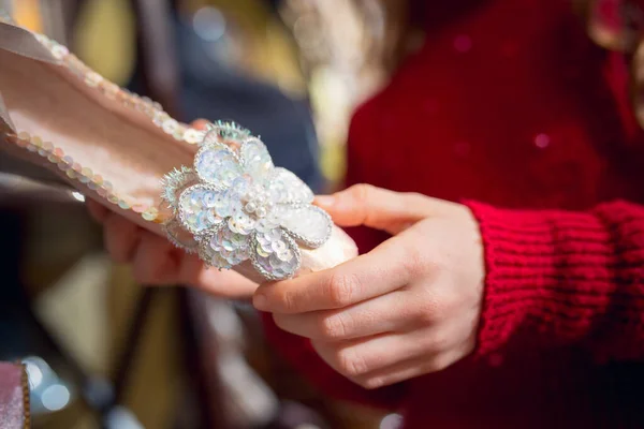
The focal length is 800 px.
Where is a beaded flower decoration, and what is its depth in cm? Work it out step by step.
Location: (242, 206)
Edge pixels: (181, 167), (317, 247)
Apparent size = √((317 − 181)² + (247 − 167)²) = 158 px
Actual size ≈ 7.0 cm
Depth = focal length × actual size ÷ apparent size = 800 × 7.0 ÷ 158 = 35.4 cm
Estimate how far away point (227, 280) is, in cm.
43.4
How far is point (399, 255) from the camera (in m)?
0.34
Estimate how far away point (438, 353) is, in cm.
37.2
